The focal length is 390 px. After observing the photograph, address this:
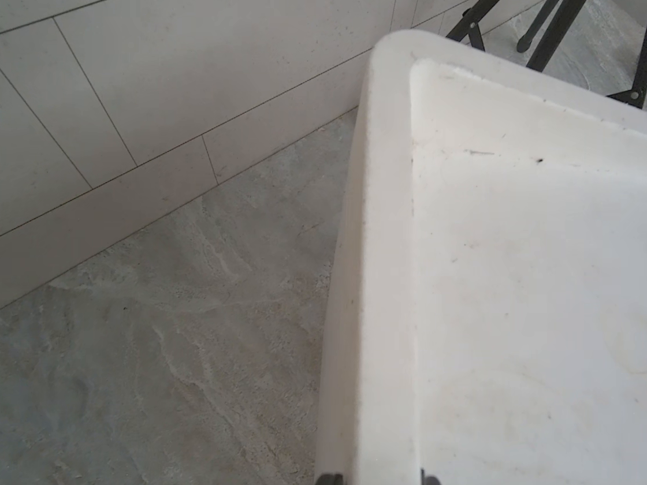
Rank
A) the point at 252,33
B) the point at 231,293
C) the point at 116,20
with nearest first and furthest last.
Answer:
the point at 116,20
the point at 252,33
the point at 231,293

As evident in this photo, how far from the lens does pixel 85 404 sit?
344mm

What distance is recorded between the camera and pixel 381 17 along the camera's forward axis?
16.88 inches

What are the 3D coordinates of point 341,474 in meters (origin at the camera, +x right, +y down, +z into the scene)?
(0.004, 0.044, 0.076)

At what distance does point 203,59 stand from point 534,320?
1.047ft

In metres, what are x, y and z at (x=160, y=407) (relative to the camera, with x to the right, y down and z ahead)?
(-0.132, 0.130, 0.340)

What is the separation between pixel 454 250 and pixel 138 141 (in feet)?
1.02

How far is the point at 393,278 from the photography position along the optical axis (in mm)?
93

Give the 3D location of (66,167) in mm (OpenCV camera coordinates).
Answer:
(-187, -51, 328)

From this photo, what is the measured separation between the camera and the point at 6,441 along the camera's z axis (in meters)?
0.33

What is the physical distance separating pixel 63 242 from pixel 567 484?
1.299 feet

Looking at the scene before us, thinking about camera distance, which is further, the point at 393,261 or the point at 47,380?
the point at 47,380

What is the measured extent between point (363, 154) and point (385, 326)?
51mm

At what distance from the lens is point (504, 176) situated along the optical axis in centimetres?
14.2

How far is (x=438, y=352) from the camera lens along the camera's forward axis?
0.11 metres

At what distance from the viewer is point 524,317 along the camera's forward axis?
0.375 ft

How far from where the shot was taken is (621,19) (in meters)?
0.56

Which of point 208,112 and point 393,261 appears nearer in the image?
point 393,261

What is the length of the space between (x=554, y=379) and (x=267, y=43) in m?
0.35

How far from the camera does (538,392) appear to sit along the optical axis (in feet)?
0.34

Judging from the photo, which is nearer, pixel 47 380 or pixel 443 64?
pixel 443 64

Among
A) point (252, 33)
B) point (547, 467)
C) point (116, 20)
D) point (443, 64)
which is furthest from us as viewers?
point (252, 33)

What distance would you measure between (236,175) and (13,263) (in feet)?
0.63
